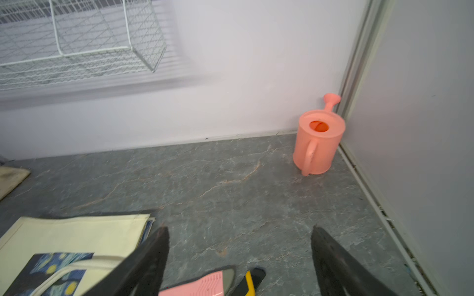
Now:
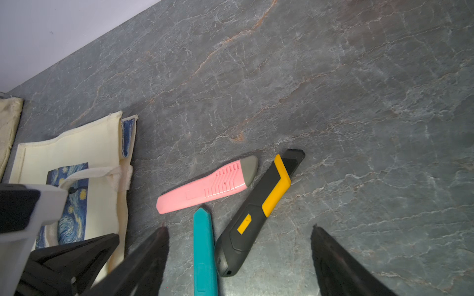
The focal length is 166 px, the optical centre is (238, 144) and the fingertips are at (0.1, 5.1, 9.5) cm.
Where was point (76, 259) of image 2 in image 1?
out of view
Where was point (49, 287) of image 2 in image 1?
out of view
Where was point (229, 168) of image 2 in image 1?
[213, 277]
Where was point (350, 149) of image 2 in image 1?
[292, 275]
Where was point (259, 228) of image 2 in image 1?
out of view
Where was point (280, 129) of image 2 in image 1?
[251, 251]
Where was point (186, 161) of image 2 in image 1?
[178, 265]
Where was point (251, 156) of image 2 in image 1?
[230, 269]
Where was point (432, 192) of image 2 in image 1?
out of view
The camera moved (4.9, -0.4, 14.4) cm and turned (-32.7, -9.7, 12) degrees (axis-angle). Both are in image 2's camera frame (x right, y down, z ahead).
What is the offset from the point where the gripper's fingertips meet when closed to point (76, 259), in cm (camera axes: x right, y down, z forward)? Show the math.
Match in image 1: out of view, so can't triangulate
Estimated depth: about 18.3 cm
Right of the camera: about -17.9 cm
Down from the camera: about 11.9 cm
Offset = (right, down, depth) - fingertips = (-17.9, 11.9, 18.3) - (0.1, 5.1, 9.5) = (-18.0, 6.8, 8.8) cm
Between the fingers? no
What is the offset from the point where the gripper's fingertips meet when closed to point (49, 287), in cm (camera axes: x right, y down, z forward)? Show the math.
Match in image 1: out of view, so can't triangulate
Estimated depth: about 16.1 cm
Right of the camera: about -18.3 cm
Down from the camera: about 13.0 cm
Offset = (right, down, depth) - fingertips = (-18.3, 13.0, 16.1) - (0.1, 5.1, 9.5) = (-18.4, 7.9, 6.6) cm
Between the fingers? no
